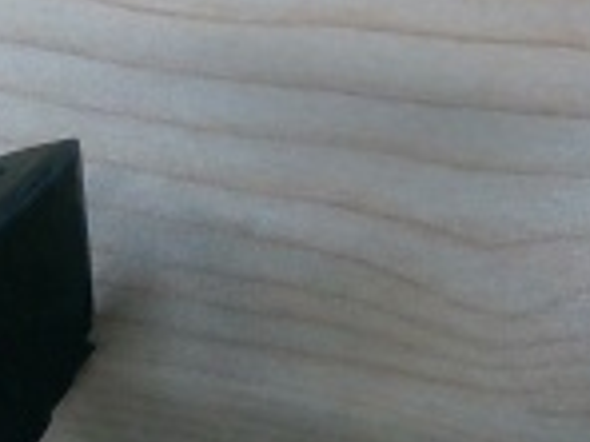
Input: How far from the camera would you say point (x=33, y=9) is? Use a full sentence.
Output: Seen from the camera, point (x=33, y=9) lies at a depth of 123 mm.
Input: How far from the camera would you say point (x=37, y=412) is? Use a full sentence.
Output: Seen from the camera, point (x=37, y=412) lies at a depth of 81 mm.
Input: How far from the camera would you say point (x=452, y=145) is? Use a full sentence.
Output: Seen from the camera, point (x=452, y=145) lies at a depth of 110 mm.
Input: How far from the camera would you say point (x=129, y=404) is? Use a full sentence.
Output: Seen from the camera, point (x=129, y=404) lies at a depth of 100 mm.
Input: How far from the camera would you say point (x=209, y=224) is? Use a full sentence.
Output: Seen from the camera, point (x=209, y=224) lies at a depth of 108 mm.
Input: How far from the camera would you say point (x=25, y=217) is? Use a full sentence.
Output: Seen from the camera, point (x=25, y=217) lies at a depth of 78 mm.
